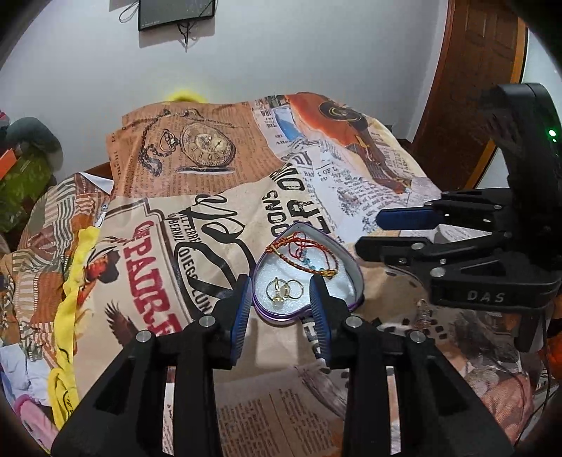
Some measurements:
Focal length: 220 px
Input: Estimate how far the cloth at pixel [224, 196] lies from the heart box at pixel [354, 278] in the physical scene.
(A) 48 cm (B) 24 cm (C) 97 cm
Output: B
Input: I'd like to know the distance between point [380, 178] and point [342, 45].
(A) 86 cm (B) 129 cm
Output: B
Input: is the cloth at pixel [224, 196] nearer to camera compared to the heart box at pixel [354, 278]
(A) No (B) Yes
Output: A
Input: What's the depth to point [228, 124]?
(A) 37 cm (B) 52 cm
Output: B
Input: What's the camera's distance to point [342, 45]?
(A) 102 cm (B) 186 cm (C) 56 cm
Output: A
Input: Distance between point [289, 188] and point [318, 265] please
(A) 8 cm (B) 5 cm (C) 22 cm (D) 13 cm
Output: D
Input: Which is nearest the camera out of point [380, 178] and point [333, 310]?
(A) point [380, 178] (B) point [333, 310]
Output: B
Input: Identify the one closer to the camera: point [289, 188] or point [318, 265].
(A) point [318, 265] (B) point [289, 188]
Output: A
